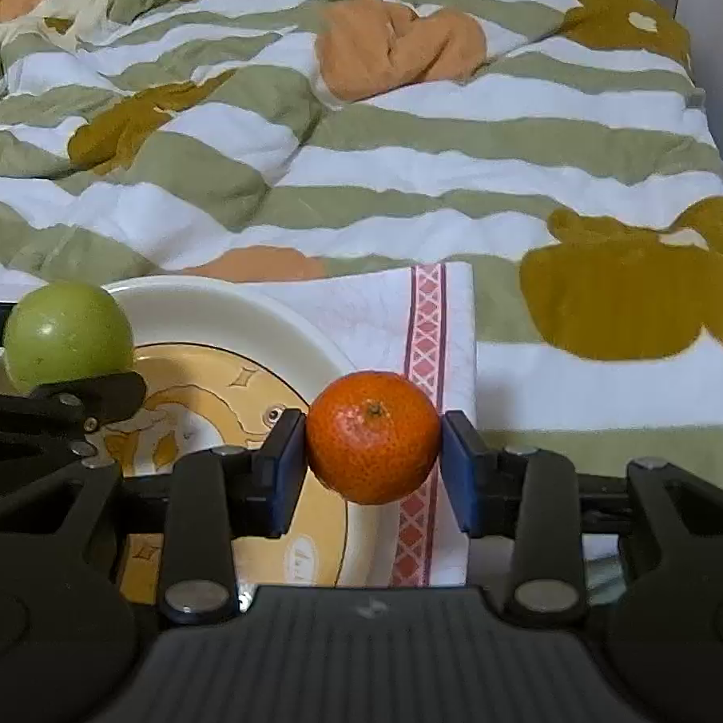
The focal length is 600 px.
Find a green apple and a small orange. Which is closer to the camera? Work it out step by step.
Green apple: pixel (66, 330), depth ≈ 19.5 cm
Small orange: pixel (372, 431), depth ≈ 12.9 cm
Depths: 12.9 < 19.5
Answer: small orange
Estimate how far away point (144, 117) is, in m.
0.654
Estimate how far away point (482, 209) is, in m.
0.537
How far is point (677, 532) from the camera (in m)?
0.066
